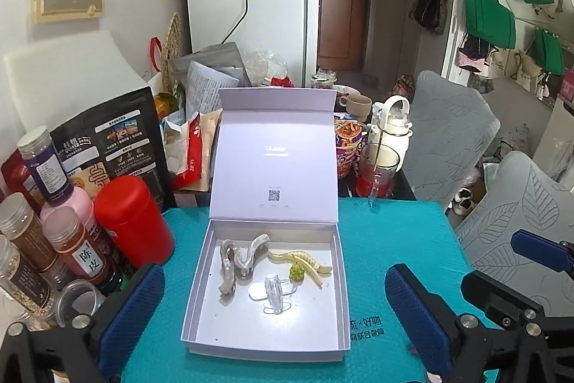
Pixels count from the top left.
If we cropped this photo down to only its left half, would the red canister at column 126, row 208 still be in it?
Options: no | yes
yes
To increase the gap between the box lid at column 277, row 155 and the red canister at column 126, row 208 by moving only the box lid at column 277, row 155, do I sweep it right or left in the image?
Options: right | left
right
